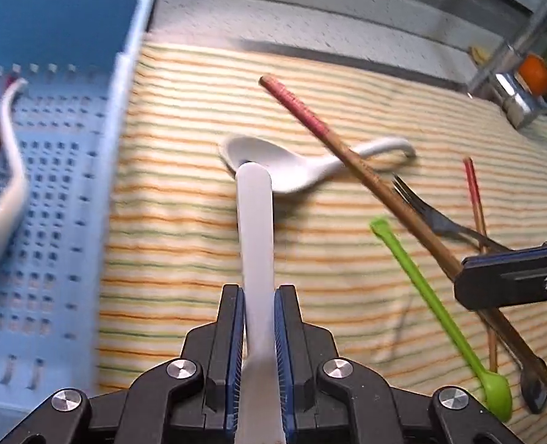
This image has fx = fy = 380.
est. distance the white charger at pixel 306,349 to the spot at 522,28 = not in frame
camera-to-striped cloth at pixel 204,233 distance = 20.4 centimetres
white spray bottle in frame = nope
white spoon position in the image = 6,196
